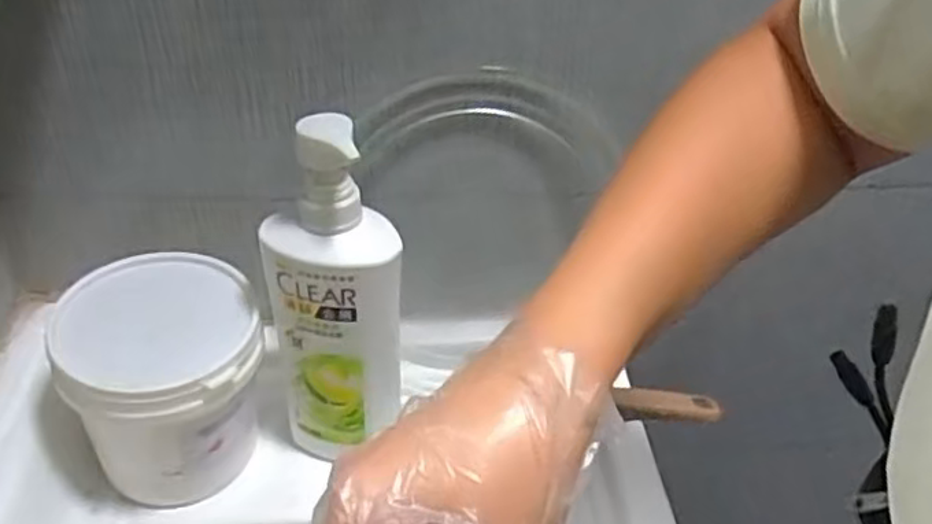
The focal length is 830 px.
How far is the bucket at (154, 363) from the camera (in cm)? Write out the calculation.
Opposite edges: (158, 251), (158, 507)
Physical size ≈ 17.0 cm
Size in the image = 507 − 251 = 256 px
Depth = focal length × physical size ÷ size in the image = 830 × 17.0 ÷ 256 = 55.1 cm
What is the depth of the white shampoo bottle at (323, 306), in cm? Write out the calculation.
Opposite edges: (308, 115), (363, 441)
Physical size ≈ 20.8 cm
Size in the image = √((363 − 308)² + (441 − 115)²) = 331 px
Depth = focal length × physical size ÷ size in the image = 830 × 20.8 ÷ 331 = 52.2 cm
